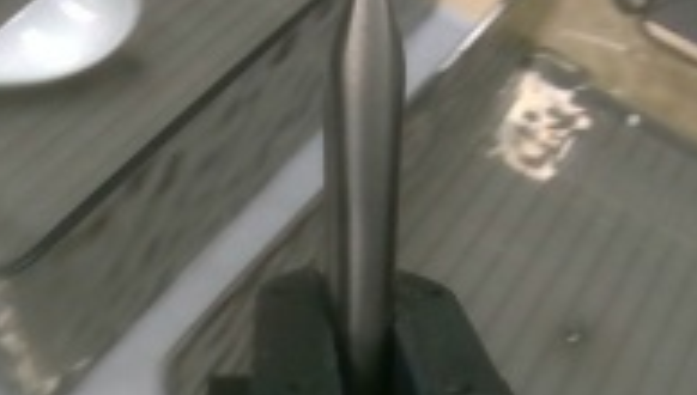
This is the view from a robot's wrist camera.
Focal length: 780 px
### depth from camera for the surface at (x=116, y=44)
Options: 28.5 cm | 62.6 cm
28.5 cm

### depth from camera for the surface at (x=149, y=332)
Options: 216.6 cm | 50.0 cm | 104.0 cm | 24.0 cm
24.0 cm

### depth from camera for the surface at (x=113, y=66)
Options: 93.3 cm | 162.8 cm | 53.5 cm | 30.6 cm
30.6 cm

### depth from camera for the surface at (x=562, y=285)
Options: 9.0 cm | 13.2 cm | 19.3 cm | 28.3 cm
28.3 cm

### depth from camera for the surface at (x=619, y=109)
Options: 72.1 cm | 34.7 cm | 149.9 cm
34.7 cm

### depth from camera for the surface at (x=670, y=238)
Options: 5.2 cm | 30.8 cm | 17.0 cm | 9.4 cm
30.8 cm

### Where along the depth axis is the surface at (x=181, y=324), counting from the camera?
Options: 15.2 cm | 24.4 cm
24.4 cm

